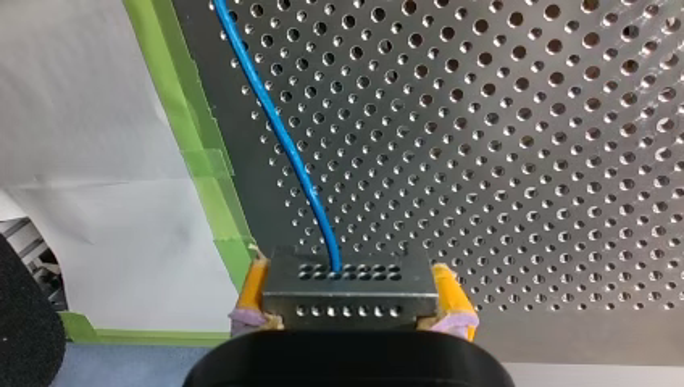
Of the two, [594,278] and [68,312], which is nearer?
[594,278]

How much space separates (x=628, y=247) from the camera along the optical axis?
35.0 centimetres

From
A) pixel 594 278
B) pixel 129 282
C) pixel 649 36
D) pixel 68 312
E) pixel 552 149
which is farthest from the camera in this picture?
pixel 68 312

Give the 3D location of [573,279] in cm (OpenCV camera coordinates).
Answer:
(17.7, 5.6, 37.7)

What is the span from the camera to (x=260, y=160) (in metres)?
0.393

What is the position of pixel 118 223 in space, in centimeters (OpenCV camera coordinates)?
(-23.0, 1.7, 49.6)

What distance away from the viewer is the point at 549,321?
0.406 m

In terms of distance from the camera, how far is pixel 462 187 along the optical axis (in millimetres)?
359

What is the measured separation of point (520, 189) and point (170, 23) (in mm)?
276

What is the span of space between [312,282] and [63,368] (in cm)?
73.9

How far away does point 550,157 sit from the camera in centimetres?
32.8

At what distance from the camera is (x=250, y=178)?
15.97 inches

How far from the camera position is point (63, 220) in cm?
53.6

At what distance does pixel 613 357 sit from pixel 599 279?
86 mm

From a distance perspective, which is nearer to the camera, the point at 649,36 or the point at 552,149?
the point at 649,36

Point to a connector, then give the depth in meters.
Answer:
(349,282), 0.112 meters

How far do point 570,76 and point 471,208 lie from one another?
0.373ft

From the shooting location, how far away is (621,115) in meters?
0.302

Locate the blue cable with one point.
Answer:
(275, 120)
